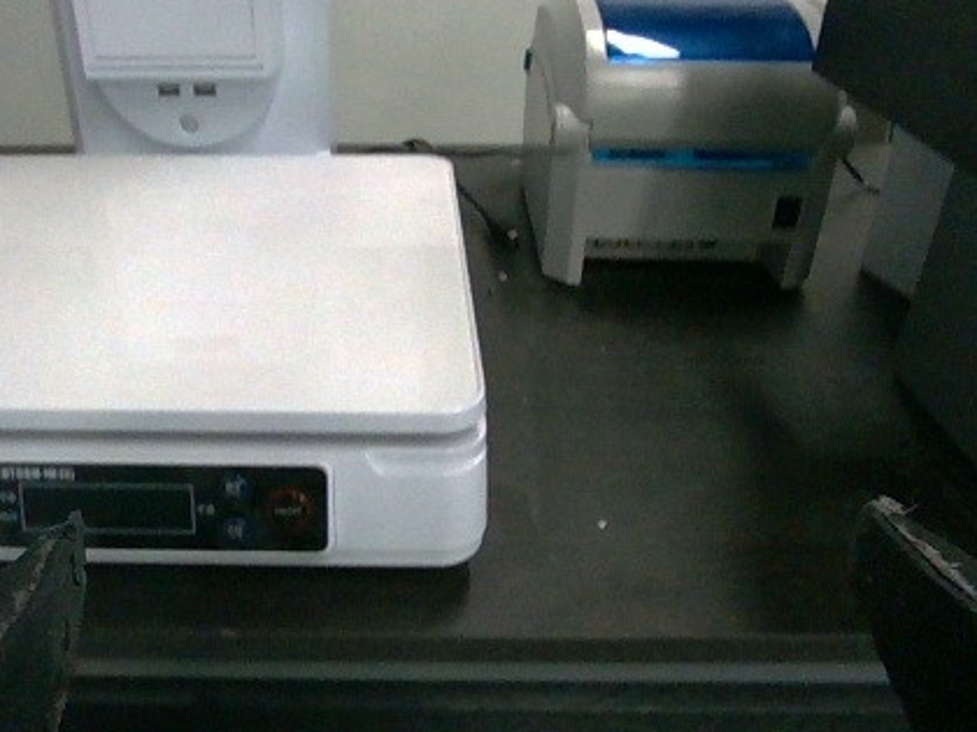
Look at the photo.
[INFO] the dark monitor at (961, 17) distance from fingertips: 38.7 centimeters.
